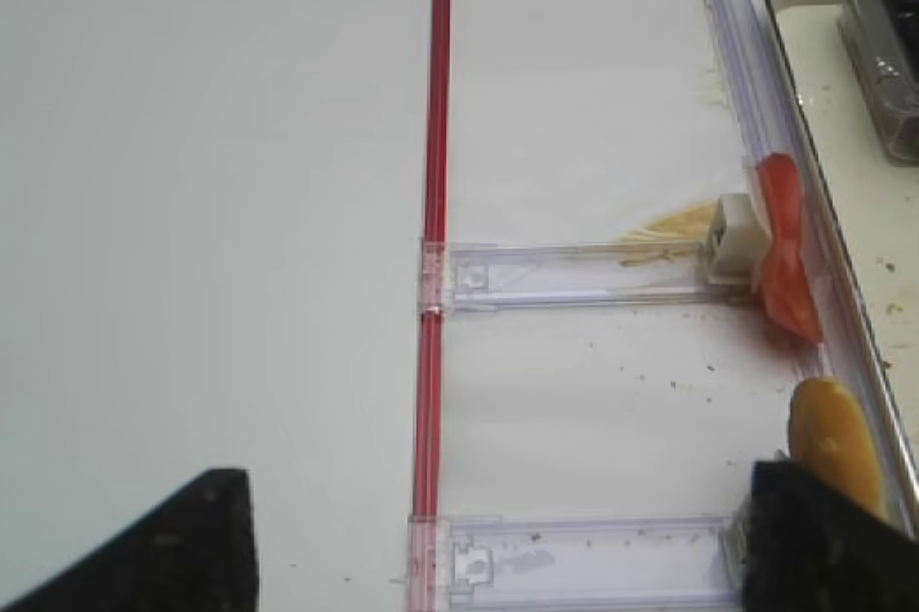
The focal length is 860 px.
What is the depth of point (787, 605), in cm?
10.6
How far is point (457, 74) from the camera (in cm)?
49.0
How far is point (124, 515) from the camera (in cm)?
35.0
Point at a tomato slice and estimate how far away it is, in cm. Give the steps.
Location: (789, 270)
Edge pixels: (769, 156), (793, 335)
Span in pixels = sqrt((793 - 769)**2 + (335 - 156)**2) = 181 px
Physical span ~ 8.0 cm
Distance from the camera = focal length * physical span / span in pixels = 860 * 8.0 / 181 = 38.0 cm
